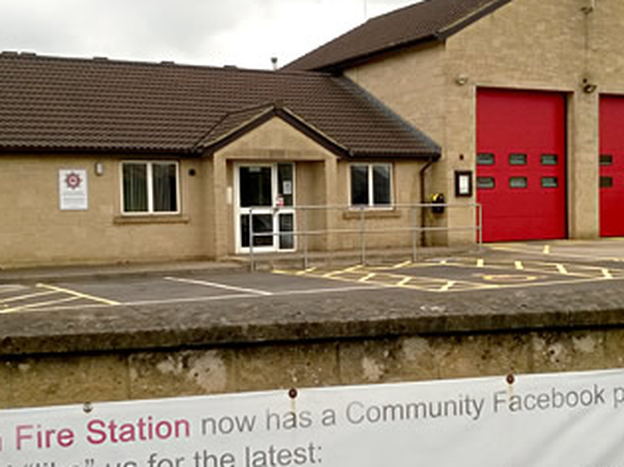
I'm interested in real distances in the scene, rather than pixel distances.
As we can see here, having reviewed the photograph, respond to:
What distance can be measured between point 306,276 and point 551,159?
480 inches

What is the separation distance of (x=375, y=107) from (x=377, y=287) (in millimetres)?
13674

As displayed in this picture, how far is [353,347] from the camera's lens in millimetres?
3476

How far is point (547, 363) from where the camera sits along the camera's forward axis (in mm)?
3690

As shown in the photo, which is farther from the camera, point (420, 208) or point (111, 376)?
point (420, 208)

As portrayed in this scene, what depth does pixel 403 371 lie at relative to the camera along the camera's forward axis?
353 centimetres

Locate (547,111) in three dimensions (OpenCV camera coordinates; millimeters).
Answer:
(7465, -3854, 27828)

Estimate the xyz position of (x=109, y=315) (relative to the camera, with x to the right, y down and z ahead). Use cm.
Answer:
(-81, 33, 349)

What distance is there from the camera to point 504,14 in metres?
26.6

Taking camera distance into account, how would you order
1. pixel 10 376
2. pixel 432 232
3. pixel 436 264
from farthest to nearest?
pixel 432 232, pixel 436 264, pixel 10 376

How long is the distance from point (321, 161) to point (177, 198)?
13.6 ft

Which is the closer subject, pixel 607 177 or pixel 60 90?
pixel 60 90

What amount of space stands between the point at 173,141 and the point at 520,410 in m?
20.5

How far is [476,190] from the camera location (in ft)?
87.6

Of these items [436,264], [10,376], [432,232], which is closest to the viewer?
[10,376]

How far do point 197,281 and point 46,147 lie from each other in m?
6.14

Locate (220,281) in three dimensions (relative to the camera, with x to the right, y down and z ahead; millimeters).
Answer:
(-1898, 1012, 18157)

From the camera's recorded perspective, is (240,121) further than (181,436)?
Yes

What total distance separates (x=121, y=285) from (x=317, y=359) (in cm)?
1506

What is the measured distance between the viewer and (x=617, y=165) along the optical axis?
29.0 metres

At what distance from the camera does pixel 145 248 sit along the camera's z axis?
74.7 ft

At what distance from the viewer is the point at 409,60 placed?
90.0 feet

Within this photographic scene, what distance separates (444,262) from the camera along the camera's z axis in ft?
72.5
